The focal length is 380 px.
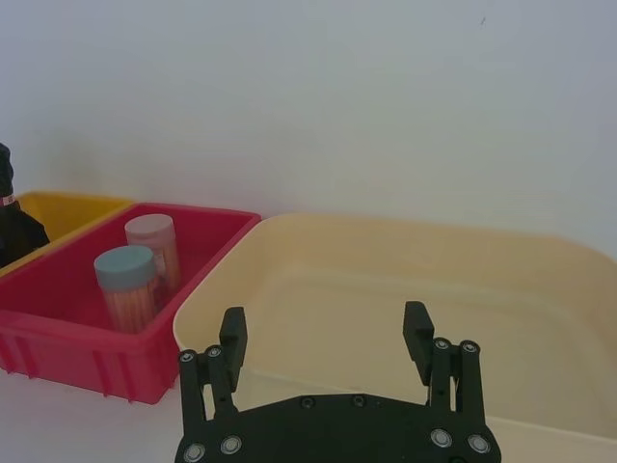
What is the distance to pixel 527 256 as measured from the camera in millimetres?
386

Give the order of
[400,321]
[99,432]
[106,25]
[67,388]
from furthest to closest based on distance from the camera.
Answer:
1. [106,25]
2. [400,321]
3. [67,388]
4. [99,432]

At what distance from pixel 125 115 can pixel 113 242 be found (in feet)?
0.527

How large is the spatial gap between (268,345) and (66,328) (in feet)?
0.554

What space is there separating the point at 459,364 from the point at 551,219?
30.9 centimetres

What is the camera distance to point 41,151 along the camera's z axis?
53.0 centimetres

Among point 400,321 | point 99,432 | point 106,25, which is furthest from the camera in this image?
point 106,25

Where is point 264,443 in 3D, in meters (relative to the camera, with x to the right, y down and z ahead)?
(-0.012, 0.056, 0.100)

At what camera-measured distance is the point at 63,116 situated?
1.629 ft

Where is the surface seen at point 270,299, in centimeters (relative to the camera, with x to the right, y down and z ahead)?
(-4.4, 7.5, 42.1)

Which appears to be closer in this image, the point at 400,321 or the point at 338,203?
the point at 400,321

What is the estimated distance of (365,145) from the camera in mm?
409

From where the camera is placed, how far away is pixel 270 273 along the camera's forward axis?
44.1 centimetres

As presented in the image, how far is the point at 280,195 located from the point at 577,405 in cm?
34.8

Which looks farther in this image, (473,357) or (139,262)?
(139,262)

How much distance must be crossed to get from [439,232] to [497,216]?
62 mm

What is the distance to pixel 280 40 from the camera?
38.8 centimetres

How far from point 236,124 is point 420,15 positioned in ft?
0.729

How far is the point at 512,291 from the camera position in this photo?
39.1cm

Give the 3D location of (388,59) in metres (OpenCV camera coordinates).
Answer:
(0.076, -0.169, 0.369)

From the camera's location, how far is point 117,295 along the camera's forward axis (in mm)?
328

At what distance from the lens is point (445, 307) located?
0.395m

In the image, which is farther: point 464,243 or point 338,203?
point 338,203
